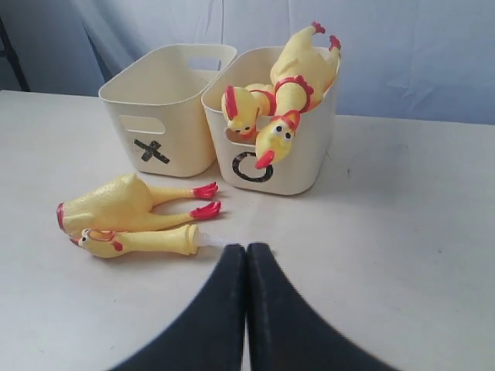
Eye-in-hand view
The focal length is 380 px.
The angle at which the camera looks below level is 39 degrees.
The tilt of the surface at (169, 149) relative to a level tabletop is 85 degrees.
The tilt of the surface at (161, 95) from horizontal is 81 degrees.
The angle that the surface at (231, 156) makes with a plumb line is 5 degrees.
